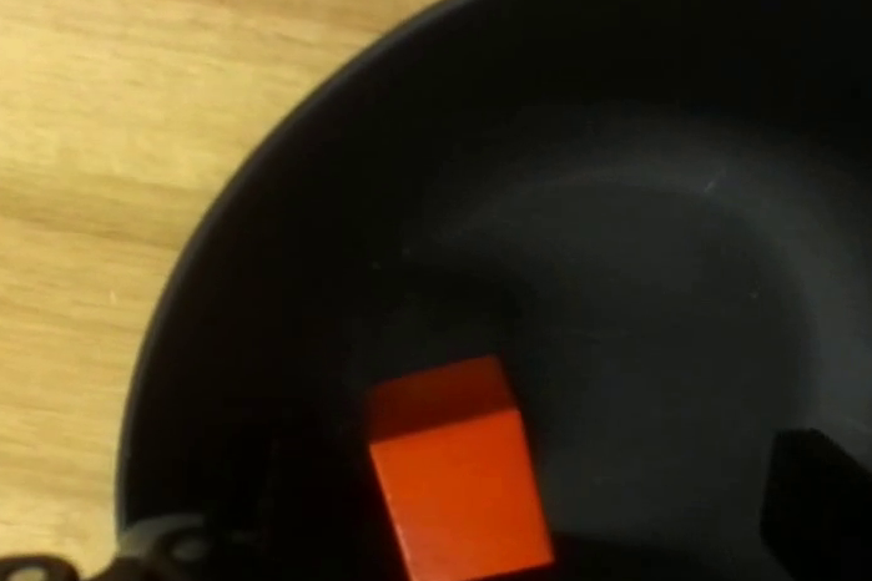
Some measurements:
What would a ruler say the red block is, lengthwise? about 0.04 m
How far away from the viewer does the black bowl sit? about 0.19 m
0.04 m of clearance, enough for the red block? yes
